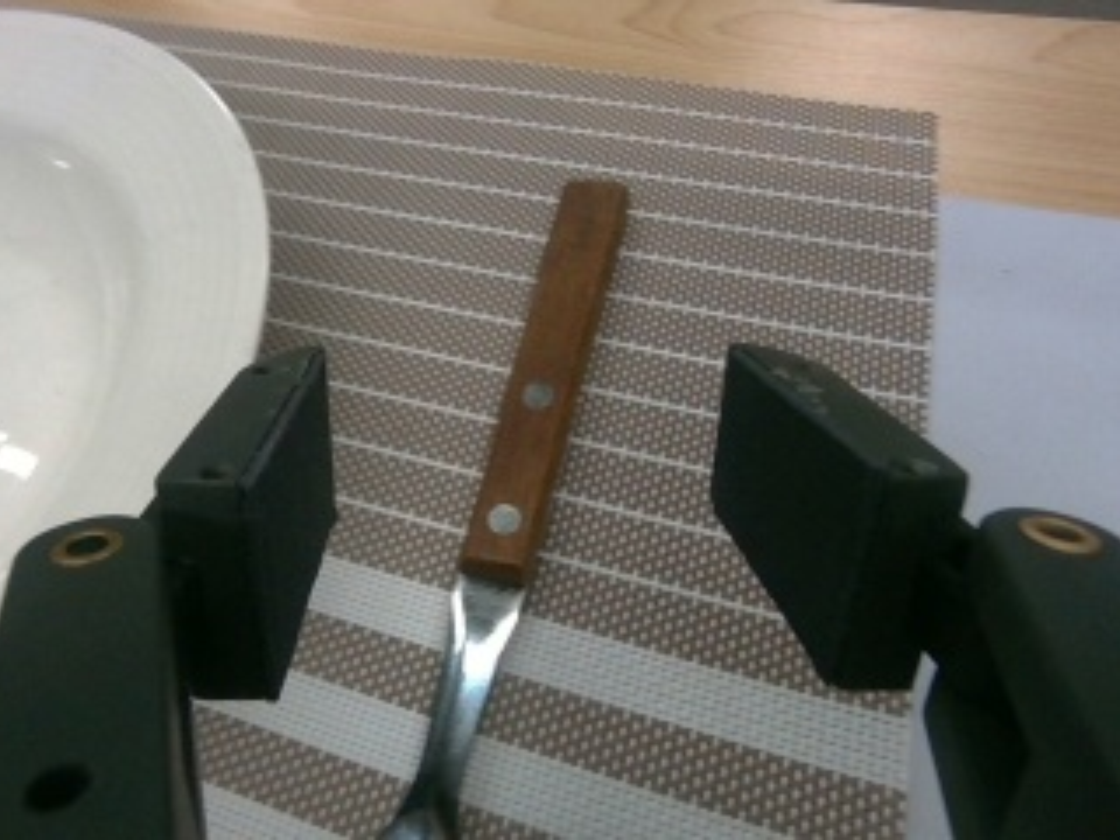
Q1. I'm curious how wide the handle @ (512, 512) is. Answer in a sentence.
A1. The real width of the handle @ (512, 512) is roughly 13mm.

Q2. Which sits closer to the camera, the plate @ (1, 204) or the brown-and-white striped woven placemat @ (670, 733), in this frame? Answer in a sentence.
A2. Of the plate @ (1, 204) and the brown-and-white striped woven placemat @ (670, 733), the one in front from the camera's view is the brown-and-white striped woven placemat.

